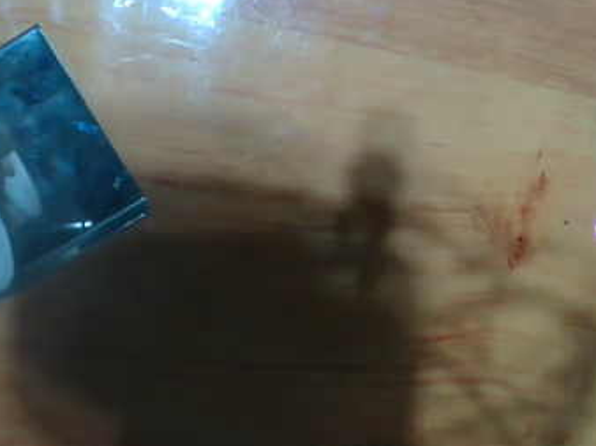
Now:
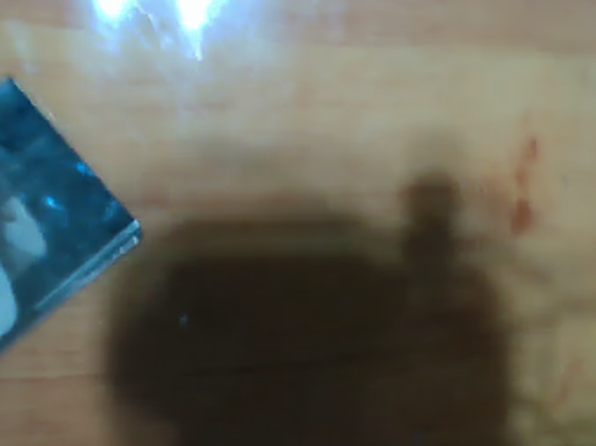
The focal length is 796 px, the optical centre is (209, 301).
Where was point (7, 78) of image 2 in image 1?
[36, 27]
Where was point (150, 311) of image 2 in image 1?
[143, 287]
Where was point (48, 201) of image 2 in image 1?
[57, 161]
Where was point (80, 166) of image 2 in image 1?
[94, 130]
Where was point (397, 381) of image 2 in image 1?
[375, 391]
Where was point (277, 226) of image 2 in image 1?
[283, 221]
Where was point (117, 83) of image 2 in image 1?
[146, 51]
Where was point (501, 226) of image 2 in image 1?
[498, 257]
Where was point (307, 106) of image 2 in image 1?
[332, 106]
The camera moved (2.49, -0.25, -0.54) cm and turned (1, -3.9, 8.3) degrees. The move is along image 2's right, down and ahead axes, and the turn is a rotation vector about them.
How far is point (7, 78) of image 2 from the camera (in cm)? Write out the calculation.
In image 1: (36, 27)
Lens distortion: small
Without the rotation = (36, 27) rotated by (-1, 3.9, -8.3) degrees = (57, 69)
Parallax in x = 57 − 7 = 50 px
Pixels from centre = 57 − 209 = -152 px
Depth = (focal length × move right − pixels from centre × move ahead) ÷ parallax = (796 × 2.49 − (-152) × (-0.54)) ÷ 50 = (1982.04 − 82.08) ÷ 50 = 1899.96 ÷ 50 = 38.0 cm
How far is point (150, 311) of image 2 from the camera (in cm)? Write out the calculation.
In image 1: (143, 287)
Lens distortion: small
Without the rotation = (143, 287) rotated by (-1, 3.9, -8.3) degrees = (197, 307)
Parallax in x = 197 − 150 = 47 px
Pixels from centre = 197 − 209 = -12 px
Depth = (focal length × move right − pixels from centre × move ahead) ÷ parallax = (796 × 2.49 − (-12) × (-0.54)) ÷ 47 = (1982.04 − 6.48) ÷ 47 = 1975.56 ÷ 47 = 42.0 cm
